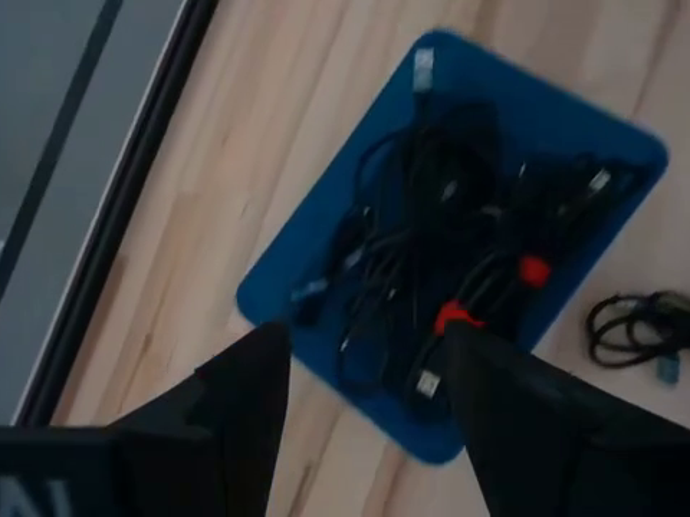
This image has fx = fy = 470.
Point [674, 341] vs point [166, 217]: is the first one farther from the camera? True or false? false
Does point [495, 162] appear closer to the camera than point [477, 338] in this picture? True or false? false
What's the distance from my viewpoint to point [490, 273]? around 0.314 m
Tell me the distance from the viewpoint to point [479, 404]. around 0.087 m
Estimate, in the real 3D scene, the distance from point [477, 338] to point [166, 217]. around 0.398 m
Tell me how far it is between point [479, 404] and point [490, 273]. around 0.239 m
